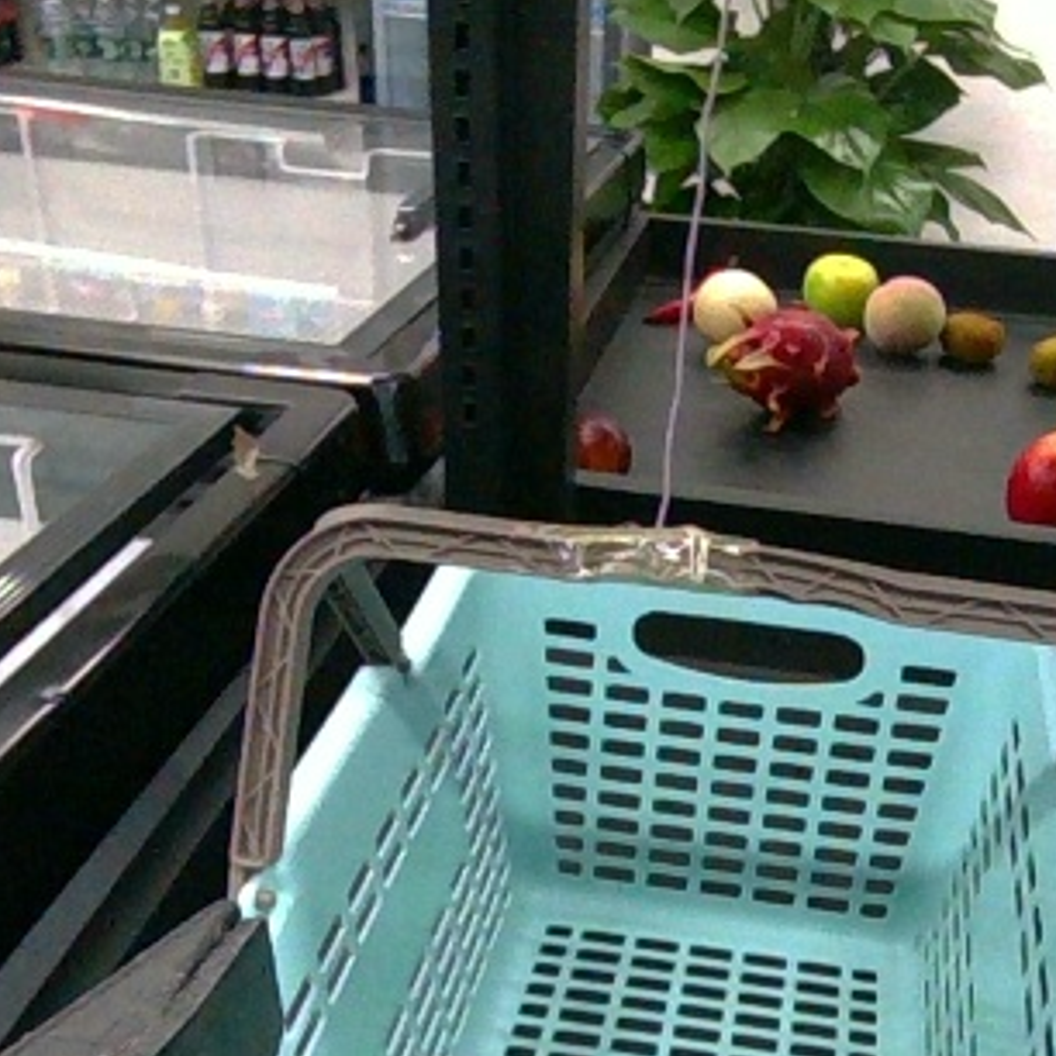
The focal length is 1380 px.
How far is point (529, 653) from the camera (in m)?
0.669
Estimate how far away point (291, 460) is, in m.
0.832
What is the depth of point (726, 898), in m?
0.738
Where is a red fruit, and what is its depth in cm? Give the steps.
Pixel: (792, 360)
Edge pixels: (761, 322), (836, 412)
Span in the image = √((836 − 761)² + (412 − 322)²) = 117 px
Actual span ≈ 11.0 cm
Depth = focal length × actual span ÷ span in the image = 1380 × 11.0 ÷ 117 = 129.7 cm
